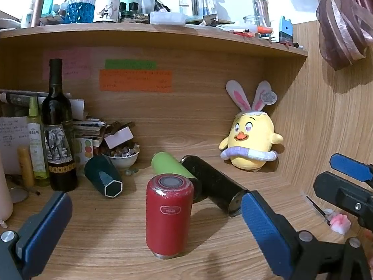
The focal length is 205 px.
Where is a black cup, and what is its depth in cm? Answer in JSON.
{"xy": [215, 186], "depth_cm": 40.3}
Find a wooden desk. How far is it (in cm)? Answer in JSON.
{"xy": [104, 279], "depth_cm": 22.7}
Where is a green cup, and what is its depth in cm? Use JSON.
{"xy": [169, 166], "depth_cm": 47.3}
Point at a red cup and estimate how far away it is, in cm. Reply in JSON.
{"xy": [169, 215], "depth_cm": 23.9}
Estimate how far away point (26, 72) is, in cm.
50.9
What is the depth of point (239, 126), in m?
0.58
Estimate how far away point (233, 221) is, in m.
0.36
